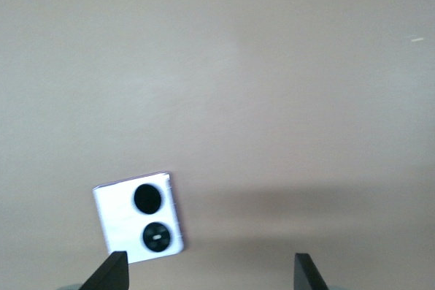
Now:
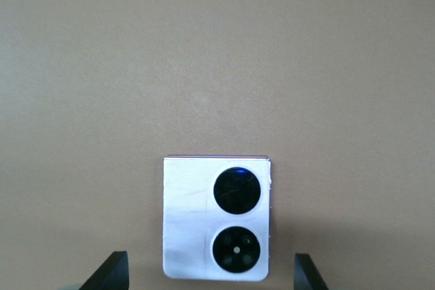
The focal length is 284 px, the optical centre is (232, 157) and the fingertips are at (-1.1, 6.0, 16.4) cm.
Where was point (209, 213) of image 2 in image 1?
[133, 218]
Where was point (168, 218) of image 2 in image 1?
[108, 227]
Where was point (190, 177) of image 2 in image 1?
[115, 197]
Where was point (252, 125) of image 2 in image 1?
[150, 151]
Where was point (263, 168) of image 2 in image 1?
[162, 179]
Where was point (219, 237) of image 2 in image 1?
[144, 231]
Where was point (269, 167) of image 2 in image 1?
[167, 177]
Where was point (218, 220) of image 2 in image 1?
[140, 221]
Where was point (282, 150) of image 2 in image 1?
[175, 163]
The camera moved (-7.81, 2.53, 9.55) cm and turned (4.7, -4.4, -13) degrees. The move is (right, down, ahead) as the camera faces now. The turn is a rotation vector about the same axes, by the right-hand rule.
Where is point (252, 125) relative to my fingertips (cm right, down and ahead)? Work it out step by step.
Match in image 1: (150, 151)
Lens distortion: small
Without the rotation = (150, 151) rotated by (-4.7, 4.4, 13) degrees = (174, 159)
Disparity in x = 174 − 252 = -78 px
Pixels from centre = 174 − 232 = -58 px
Depth = (focal length × move right − pixels from centre × move ahead) ÷ disparity = (284 × (-7.81) − (-58) × 9.55) ÷ (-78) = (-2218.04 − (-553.9)) ÷ (-78) = -1664.14 ÷ (-78) = 21.3 cm
Right of the camera = (x − centre x) × depth ÷ focal length = (252 − 232) × 21.3 ÷ 284 = 1.5 cm
Down from the camera = (y − centre y) × depth ÷ focal length = (125 − 157) × 21.3 ÷ 284 = -2.4 cm
From the fingertips = (right, down, depth) − fingertips = (1.5, -2.4, 21.3) − (-1.1, 6.0, 16.4) = (2.6, -8.4, 4.9) cm
Between the fingers? no
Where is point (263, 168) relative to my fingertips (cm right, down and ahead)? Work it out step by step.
Match in image 1: (162, 179)
Lens distortion: small
Without the rotation = (162, 179) rotated by (-4.7, 4.4, 13) degrees = (178, 188)
Disparity in x = 178 − 263 = -85 px
Pixels from centre = 178 − 232 = -54 px
Depth = (focal length × move right − pixels from centre × move ahead) ÷ disparity = (284 × (-7.81) − (-54) × 9.55) ÷ (-85) = (-2218.04 − (-515.7)) ÷ (-85) = -1702.34 ÷ (-85) = 20.0 cm
Right of the camera = (x − centre x) × depth ÷ focal length = (263 − 232) × 20.0 ÷ 284 = 2.2 cm
Down from the camera = (y − centre y) × depth ÷ focal length = (168 − 157) × 20.0 ÷ 284 = 0.8 cm
From the fingertips = (right, down, depth) − fingertips = (2.2, 0.8, 20.0) − (-1.1, 6.0, 16.4) = (3.3, -5.2, 3.6) cm
Between the fingers? no
